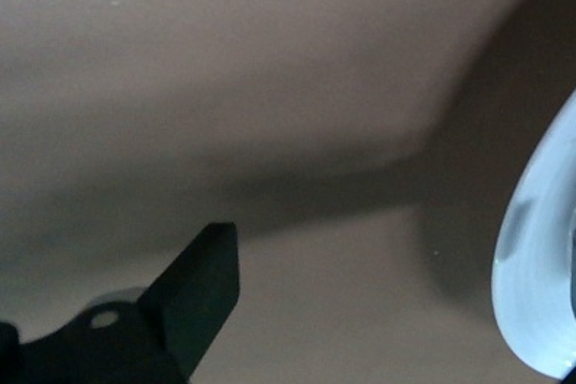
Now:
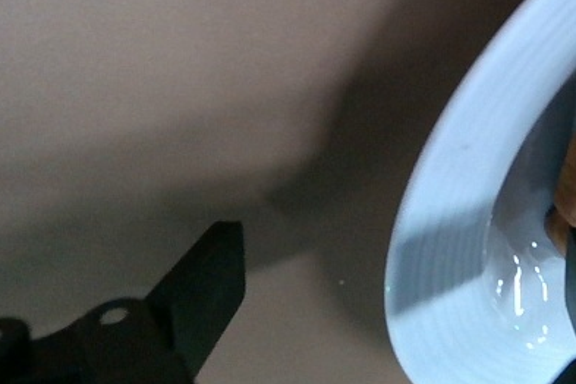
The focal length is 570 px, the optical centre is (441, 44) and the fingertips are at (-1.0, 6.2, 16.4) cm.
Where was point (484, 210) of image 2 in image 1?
[571, 195]
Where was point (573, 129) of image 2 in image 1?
out of view
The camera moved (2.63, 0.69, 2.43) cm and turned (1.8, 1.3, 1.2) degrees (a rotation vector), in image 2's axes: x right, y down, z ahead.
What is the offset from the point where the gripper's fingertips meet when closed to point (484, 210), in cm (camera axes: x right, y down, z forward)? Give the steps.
In image 1: (571, 195)
Lens distortion: small
Corrected for the turn = (571, 195) rotated by (-1.8, -1.3, -1.2) degrees = (562, 211)
Shift in x = 562 − 484 = 78 px
Pixels from centre = 562 − 441 = 121 px
Depth = (focal length × move right − pixels from centre × move ahead) / shift = (570 × 2.63 − 121 × 2.43) / 78 = (1499.1 − 294.03) / 78 = 1205.07 / 78 = 15.4 cm
Right of the camera = (x − centre x) × depth / focal length = (484 − 441) × 15.4 / 570 = 1.2 cm
Down from the camera = (y − centre y) × depth / focal length = (210 − 44) × 15.4 / 570 = 4.5 cm
From the fingertips = (right, down, depth) − fingertips = (1.2, 4.5, 15.4) − (-1.0, 6.2, 16.4) = (2.2, -1.7, -1.0) cm
Between the fingers? maybe
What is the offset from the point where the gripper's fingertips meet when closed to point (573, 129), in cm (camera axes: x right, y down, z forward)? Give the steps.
In image 1: out of view, so can't triangulate
Estimated depth ≈ 17.3 cm
Right of the camera = (x − centre x) × depth / focal length = (573 − 441) × 17.3 / 570 = 4.0 cm
Down from the camera = (y − centre y) × depth / focal length = (129 − 44) × 17.3 / 570 = 2.6 cm
From the fingertips = (right, down, depth) − fingertips = (4.0, 2.6, 17.3) − (-1.0, 6.2, 16.4) = (5.0, -3.6, 0.9) cm
Between the fingers? no
